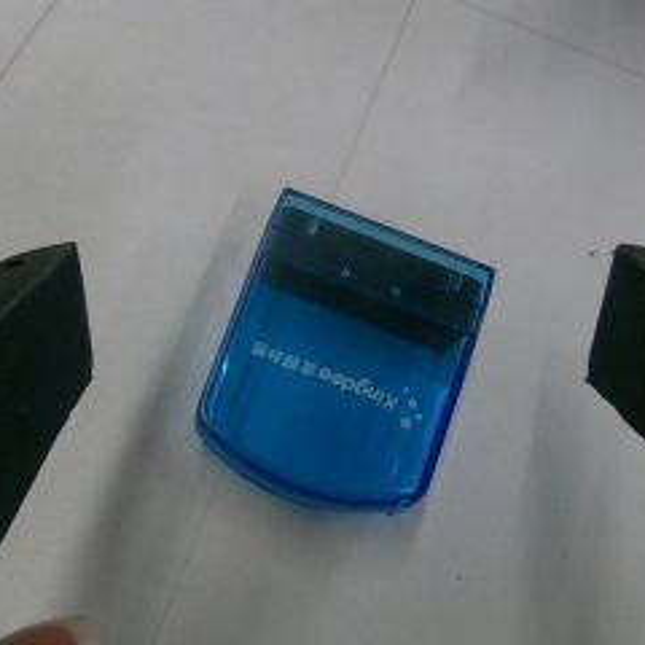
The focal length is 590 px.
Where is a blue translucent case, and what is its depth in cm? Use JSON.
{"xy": [345, 364], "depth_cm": 11.8}
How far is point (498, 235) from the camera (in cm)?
15.7
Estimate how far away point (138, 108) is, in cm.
15.5
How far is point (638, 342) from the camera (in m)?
0.09
